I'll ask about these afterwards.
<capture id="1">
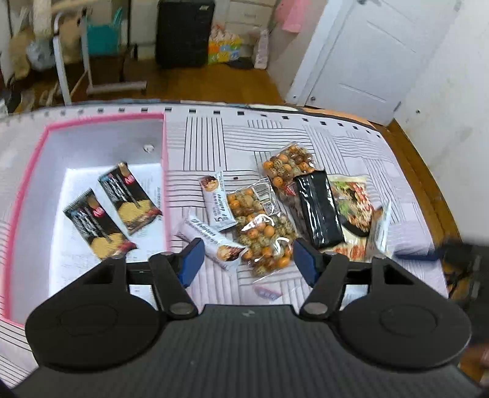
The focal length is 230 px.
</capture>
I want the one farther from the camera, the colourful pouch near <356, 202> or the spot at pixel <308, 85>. the spot at pixel <308, 85>
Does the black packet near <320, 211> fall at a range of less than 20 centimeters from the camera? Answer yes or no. no
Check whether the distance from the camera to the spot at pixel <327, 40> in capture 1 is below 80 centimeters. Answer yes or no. no
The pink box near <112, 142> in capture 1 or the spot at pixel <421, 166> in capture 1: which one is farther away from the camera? the spot at pixel <421, 166> in capture 1
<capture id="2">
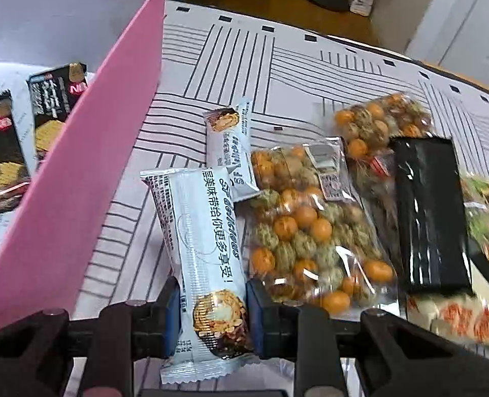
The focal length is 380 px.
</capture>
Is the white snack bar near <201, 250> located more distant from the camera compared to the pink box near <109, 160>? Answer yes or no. no
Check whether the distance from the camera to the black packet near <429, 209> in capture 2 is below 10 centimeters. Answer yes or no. no
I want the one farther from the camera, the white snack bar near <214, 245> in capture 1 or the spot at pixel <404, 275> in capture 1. the white snack bar near <214, 245> in capture 1
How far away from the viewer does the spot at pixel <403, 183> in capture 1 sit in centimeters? approx. 51 centimeters
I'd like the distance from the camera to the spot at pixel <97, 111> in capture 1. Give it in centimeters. approx. 42 centimeters
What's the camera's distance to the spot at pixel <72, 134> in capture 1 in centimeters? approx. 27 centimeters
